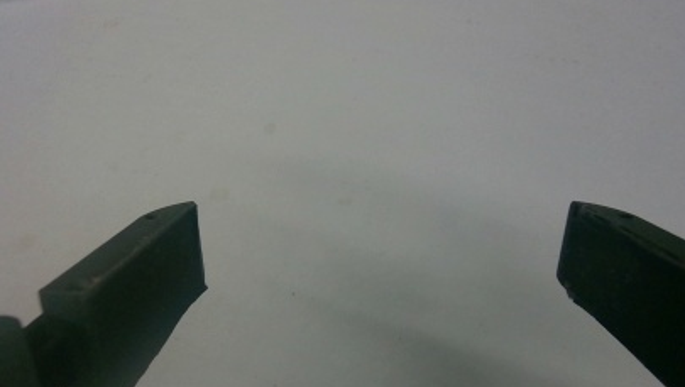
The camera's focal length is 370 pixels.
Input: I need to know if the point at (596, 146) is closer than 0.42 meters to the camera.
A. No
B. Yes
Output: B
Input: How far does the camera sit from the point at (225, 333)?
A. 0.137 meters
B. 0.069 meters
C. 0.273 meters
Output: A
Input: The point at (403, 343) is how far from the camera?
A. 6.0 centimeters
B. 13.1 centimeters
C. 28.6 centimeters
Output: B
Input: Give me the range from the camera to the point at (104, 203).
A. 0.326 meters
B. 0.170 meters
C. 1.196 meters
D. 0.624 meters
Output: B
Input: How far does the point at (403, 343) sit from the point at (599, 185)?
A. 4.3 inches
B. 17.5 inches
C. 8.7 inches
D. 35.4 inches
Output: A
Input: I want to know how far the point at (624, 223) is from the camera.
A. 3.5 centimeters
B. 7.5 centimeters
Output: B
